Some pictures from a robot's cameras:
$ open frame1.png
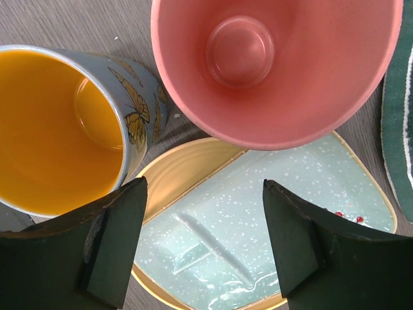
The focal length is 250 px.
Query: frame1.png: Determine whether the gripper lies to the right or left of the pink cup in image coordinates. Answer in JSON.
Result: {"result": "left"}
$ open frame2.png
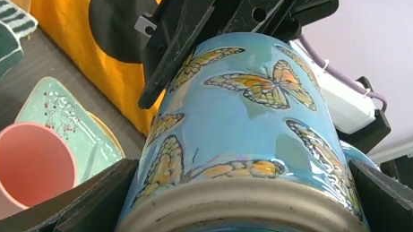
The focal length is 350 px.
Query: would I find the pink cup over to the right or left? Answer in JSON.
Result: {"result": "left"}
